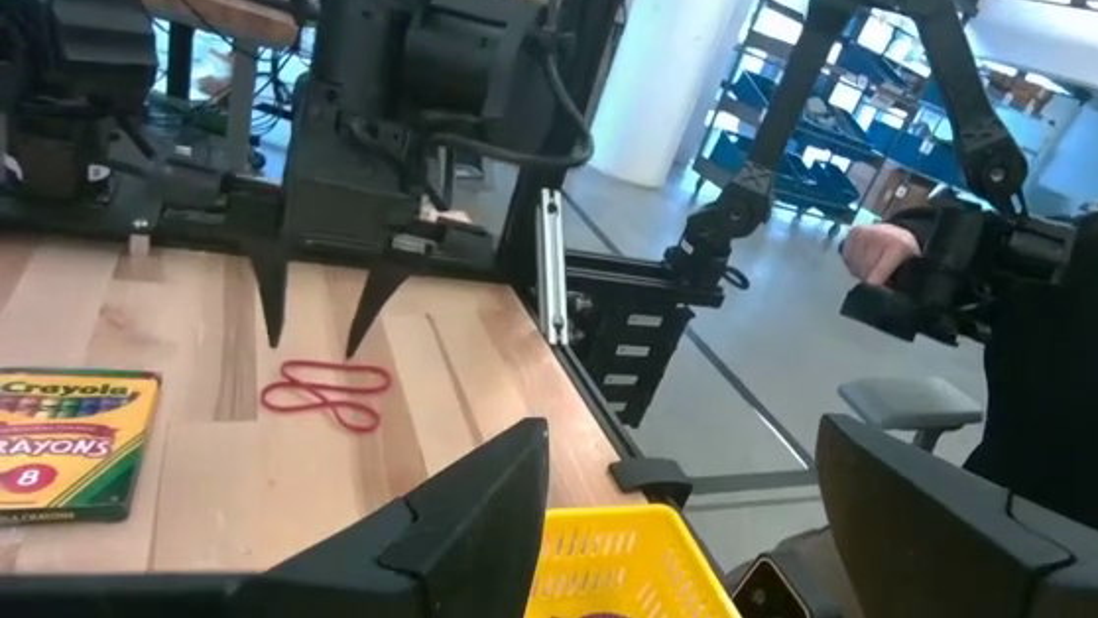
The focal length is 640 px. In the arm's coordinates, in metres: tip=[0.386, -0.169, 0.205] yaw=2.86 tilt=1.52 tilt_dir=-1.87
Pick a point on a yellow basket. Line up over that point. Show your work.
Yellow basket: pixel (622, 565)
Spot straight below the gripper: below the picture
Offset right in the picture ≈ 0.045 m
Offset up in the picture ≈ 0.175 m
Picture right, in the arm's axes = (cos(yaw), sin(yaw)) = (cos(2.86), sin(2.86)) = (-0.961, 0.278)
Picture up, in the arm's axes = (-sin(yaw), cos(yaw)) = (-0.278, -0.961)
Move = offset right × picture right + offset up × picture up = 0.045 × (-0.961, 0.278) + 0.175 × (-0.278, -0.961) = (-0.092, -0.156) m
New position = tip + move = (0.386, -0.169) + (-0.092, -0.156) = (0.294, -0.325) m
Distance to move = √((-0.092)² + (-0.156)²) = 0.181 m
Lined up before moving (within 0.02 m)? 0.181 ≥ 0.02, so no
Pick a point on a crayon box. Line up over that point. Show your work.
Crayon box: pixel (75, 414)
Spot straight below the gripper: below the picture
Offset right in the picture ≈ -0.247 m
Offset up in the picture ≈ 0.185 m
Picture right, in the arm's axes = (cos(yaw), sin(yaw)) = (cos(2.86), sin(2.86)) = (-0.961, 0.278)
Picture up, in the arm's axes = (-sin(yaw), cos(yaw)) = (-0.278, -0.961)
Move = offset right × picture right + offset up × picture up = -0.247 × (-0.961, 0.278) + 0.185 × (-0.278, -0.961) = (0.186, -0.246) m
New position = tip + move = (0.386, -0.169) + (0.186, -0.246) = (0.572, -0.415) m
Distance to move = √(0.186² + (-0.246)²) = 0.308 m
Lined up before moving (within 0.02 m)? 0.308 ≥ 0.02, so no
